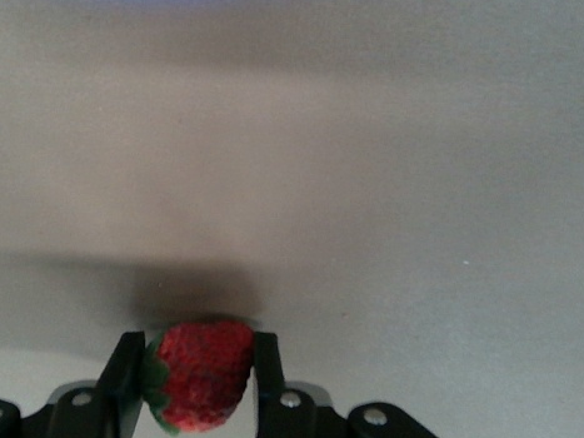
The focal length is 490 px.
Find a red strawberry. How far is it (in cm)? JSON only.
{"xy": [195, 371], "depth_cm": 14.0}
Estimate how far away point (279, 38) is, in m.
0.114
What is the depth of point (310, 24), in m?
0.112
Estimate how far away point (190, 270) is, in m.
0.150
